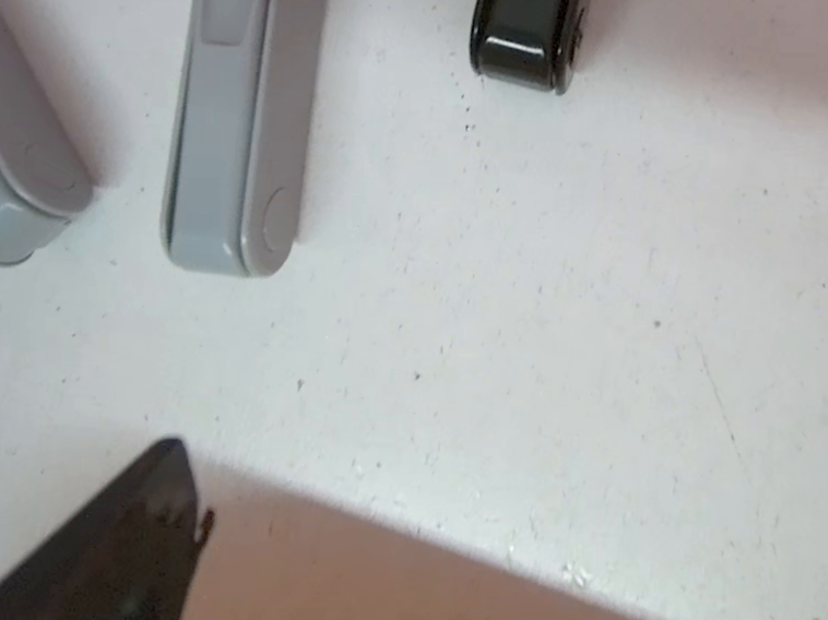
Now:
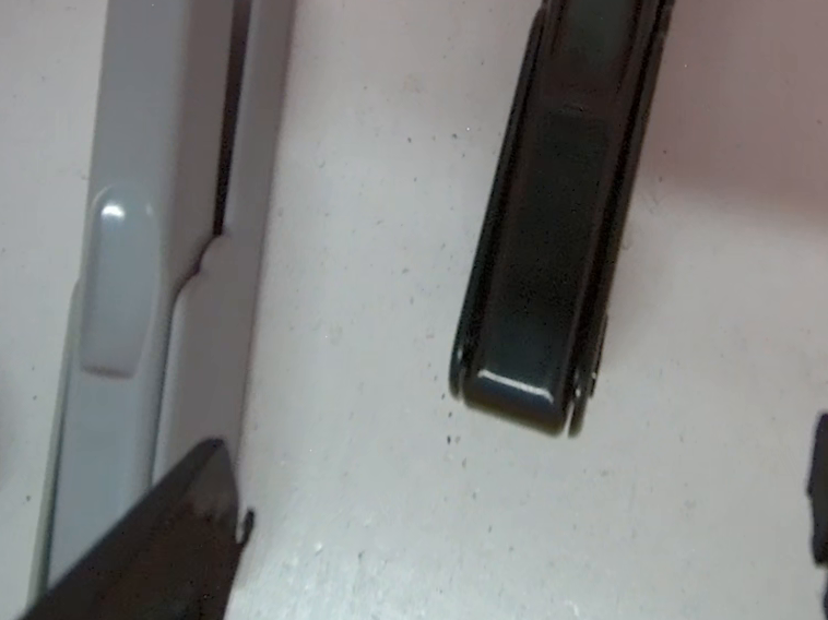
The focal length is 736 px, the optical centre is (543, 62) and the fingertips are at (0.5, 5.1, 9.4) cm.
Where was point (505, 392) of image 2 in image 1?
[509, 53]
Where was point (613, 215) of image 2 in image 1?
out of view
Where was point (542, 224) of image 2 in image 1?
out of view
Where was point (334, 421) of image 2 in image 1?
[379, 118]
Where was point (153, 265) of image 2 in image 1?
out of view
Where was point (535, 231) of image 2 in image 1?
out of view
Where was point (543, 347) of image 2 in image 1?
[538, 15]
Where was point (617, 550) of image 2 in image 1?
[593, 199]
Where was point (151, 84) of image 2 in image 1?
out of view
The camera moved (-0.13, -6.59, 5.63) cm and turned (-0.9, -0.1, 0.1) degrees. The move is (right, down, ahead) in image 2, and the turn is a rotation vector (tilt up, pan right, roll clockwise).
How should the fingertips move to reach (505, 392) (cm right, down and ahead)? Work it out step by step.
In image 1: (509, 53)
Lens distortion: small
With the camera's turn undone = (509, 53) rotated by (0.9, 0.1, -0.1) degrees = (510, 41)
Disparity in y = 41 - 392 = -351 px
Pixels from centre = 41 - 62 = -21 px
Depth = (focal length * move down - pixels from centre * move ahead) / disparity = (736 * (-6.59) - (-21) * 5.63) / (-351) = (-4850.24 - (-118.23)) / (-351) = -4732.01 / (-351) = 13.5 cm
Right of the camera ≈ -0.7 cm
Down from the camera ≈ 5.6 cm
Offset = (right, down, depth) - fingertips = (-0.7, 5.6, 13.5) - (0.5, 5.1, 9.4) = (-1.2, 0.5, 4.1) cm
Between the fingers? no
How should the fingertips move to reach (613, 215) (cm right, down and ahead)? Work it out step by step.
In image 1: out of view, so can't triangulate
Estimated depth ≈ 14.2 cm
Right of the camera ≈ 1.3 cm
Down from the camera ≈ 2.7 cm
Offset = (right, down, depth) - fingertips = (1.3, 2.7, 14.2) - (0.5, 5.1, 9.4) = (0.8, -2.4, 4.8) cm
Between the fingers? no
